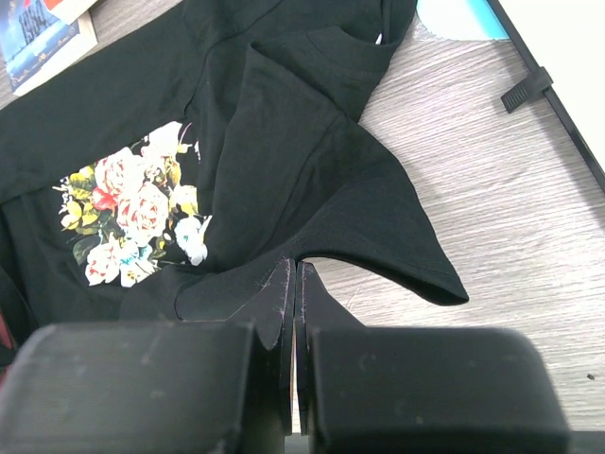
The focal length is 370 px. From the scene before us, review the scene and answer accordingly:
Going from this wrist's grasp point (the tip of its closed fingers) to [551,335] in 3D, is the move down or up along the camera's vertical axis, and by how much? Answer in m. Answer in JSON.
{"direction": "down", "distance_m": 0.059}

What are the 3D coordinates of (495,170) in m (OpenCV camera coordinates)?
(0.140, -0.041, 0.268)

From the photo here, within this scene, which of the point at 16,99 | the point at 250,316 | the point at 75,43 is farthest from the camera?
the point at 16,99

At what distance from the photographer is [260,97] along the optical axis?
1.068 ft

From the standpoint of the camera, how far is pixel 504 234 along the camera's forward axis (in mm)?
268

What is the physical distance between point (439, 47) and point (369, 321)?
22.3 cm

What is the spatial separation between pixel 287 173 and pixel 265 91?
75 mm

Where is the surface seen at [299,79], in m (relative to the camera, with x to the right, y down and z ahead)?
(-0.004, -0.120, 0.302)

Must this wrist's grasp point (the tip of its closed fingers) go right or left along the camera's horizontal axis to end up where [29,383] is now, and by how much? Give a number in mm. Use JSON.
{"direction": "left", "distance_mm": 21}

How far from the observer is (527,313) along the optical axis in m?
0.265

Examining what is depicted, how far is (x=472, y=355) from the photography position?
0.109ft

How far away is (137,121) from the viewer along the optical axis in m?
0.394

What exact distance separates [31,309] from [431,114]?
53.6 cm

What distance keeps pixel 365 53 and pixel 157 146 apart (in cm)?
23.2

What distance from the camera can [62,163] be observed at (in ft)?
1.460

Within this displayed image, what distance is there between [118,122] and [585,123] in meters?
0.420

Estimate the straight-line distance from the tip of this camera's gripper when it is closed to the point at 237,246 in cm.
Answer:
20.1

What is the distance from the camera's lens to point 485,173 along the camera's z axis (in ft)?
0.888

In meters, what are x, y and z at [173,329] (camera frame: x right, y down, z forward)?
(-0.012, 0.010, 0.035)

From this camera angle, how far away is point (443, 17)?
0.276 m

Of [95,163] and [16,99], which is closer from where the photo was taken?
[95,163]

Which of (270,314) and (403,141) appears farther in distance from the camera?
(403,141)

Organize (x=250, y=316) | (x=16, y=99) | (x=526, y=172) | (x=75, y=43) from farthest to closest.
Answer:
(x=16, y=99) → (x=75, y=43) → (x=526, y=172) → (x=250, y=316)

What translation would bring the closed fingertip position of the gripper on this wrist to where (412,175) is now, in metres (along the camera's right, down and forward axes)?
(0.088, -0.058, 0.142)

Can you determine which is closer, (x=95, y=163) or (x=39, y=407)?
(x=39, y=407)

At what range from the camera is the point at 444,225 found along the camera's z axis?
28.3 cm

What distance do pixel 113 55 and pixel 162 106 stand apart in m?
0.094
